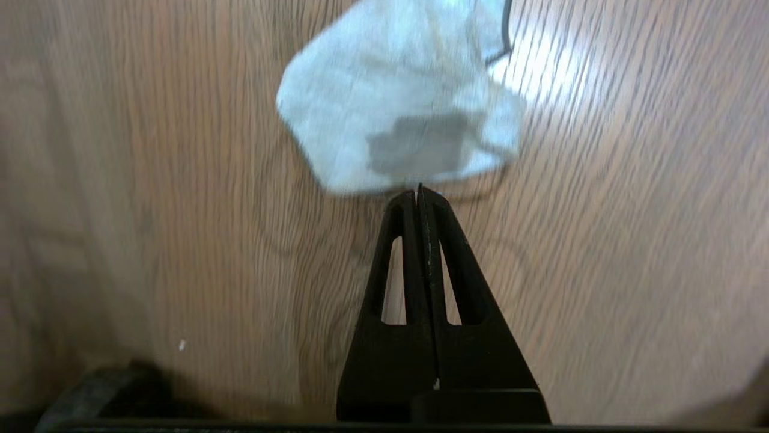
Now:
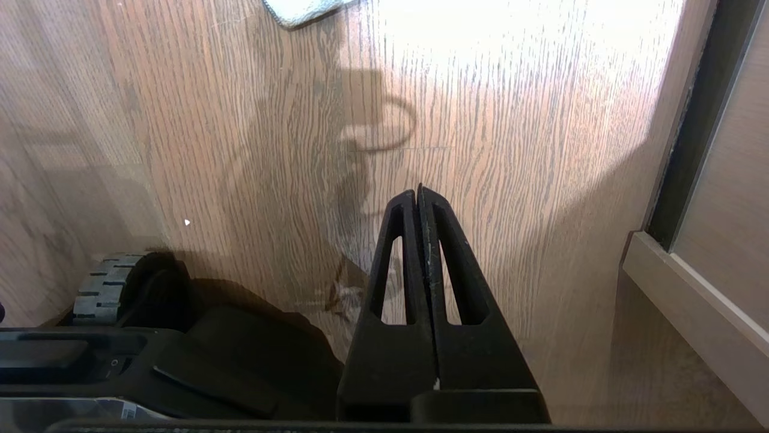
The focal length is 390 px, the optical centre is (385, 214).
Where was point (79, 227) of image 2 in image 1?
[68, 324]
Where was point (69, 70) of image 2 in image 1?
[88, 182]
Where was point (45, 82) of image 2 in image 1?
[61, 188]
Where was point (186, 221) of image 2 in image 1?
[181, 345]
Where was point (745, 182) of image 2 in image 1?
out of view
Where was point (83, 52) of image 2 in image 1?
[106, 168]
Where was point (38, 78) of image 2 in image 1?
[55, 182]
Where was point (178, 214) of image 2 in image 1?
[174, 337]
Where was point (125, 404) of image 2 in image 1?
out of view
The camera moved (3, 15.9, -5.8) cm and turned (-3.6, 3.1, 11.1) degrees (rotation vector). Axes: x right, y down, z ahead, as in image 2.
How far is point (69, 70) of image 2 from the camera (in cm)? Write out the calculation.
In image 1: (88, 182)
Lens distortion: small
With the camera's turn undone = (88, 182) rotated by (3.6, -3.1, -11.1) degrees = (49, 218)
Disparity in y = 218 − 70 = 148 px
Pixels from centre = 218 − 214 = 4 px
Depth = (focal length × move down − pixels from centre × move ahead) ÷ disparity = (390 × 15.9 − 4 × (-5.8)) ÷ 148 = (6201 − (-23.2)) ÷ 148 = 6224.2 ÷ 148 = 42.1 cm
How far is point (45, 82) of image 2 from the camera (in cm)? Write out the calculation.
In image 1: (61, 188)
Lens distortion: small
With the camera's turn undone = (61, 188) rotated by (3.6, -3.1, -11.1) degrees = (22, 230)
Disparity in y = 230 − 82 = 148 px
Pixels from centre = 230 − 214 = 16 px
Depth = (focal length × move down − pixels from centre × move ahead) ÷ disparity = (390 × 15.9 − 16 × (-5.8)) ÷ 148 = (6201 − (-92.8)) ÷ 148 = 6293.8 ÷ 148 = 42.5 cm
